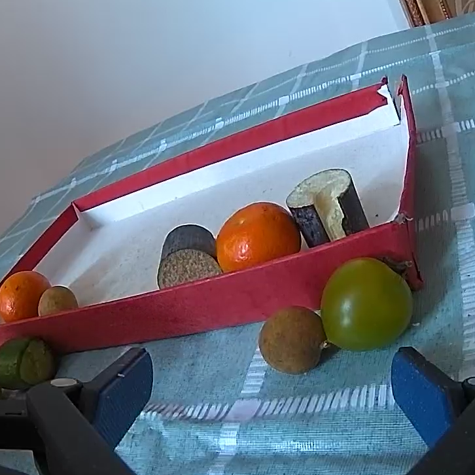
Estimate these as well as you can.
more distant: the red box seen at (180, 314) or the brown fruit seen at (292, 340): The red box.
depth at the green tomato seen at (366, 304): 16.8 cm.
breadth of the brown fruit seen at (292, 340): 2.7 cm.
